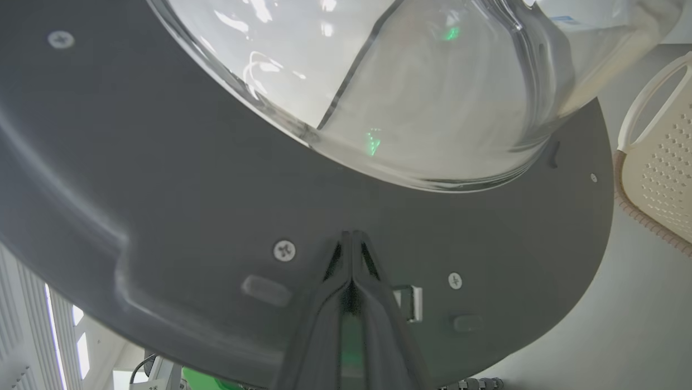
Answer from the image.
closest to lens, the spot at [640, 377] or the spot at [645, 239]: The spot at [640, 377]
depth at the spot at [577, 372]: 42.1 centimetres
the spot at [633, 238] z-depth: 43.5 centimetres
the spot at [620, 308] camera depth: 41.2 centimetres
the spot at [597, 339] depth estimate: 42.5 centimetres
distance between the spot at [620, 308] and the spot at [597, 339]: 6.4 centimetres
